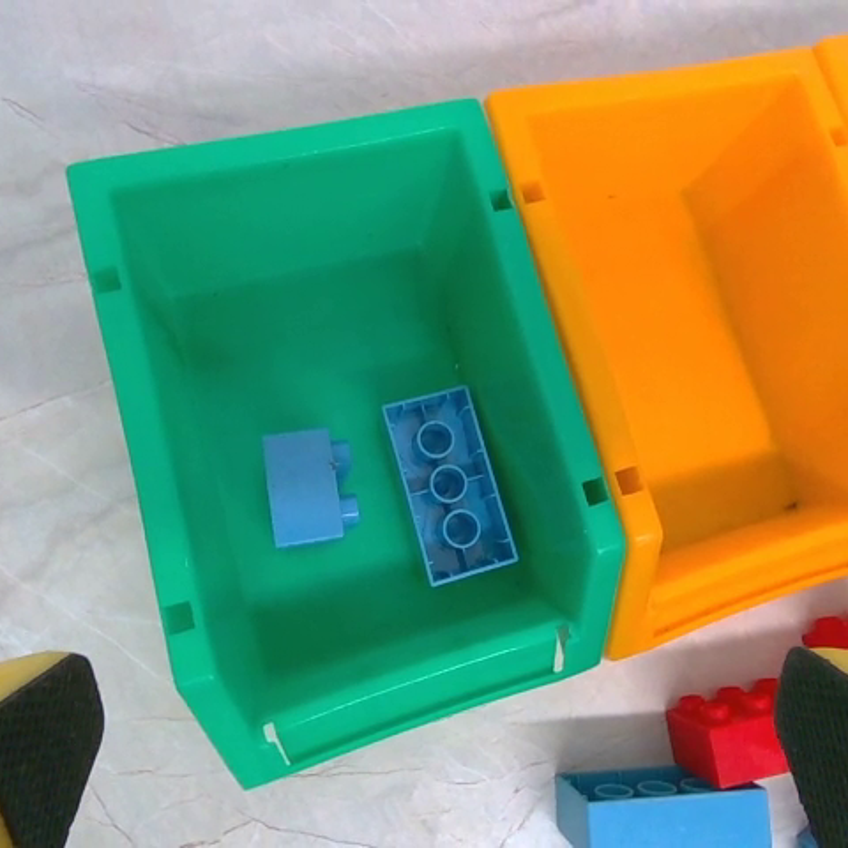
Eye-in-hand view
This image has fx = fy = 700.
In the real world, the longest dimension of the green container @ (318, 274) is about 18.0 cm.
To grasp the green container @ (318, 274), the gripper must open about 11.7 cm.
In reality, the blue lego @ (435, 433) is 3.1 cm wide.
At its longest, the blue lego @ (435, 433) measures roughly 6.4 cm.
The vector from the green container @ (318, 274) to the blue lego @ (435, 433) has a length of 7.8 cm.
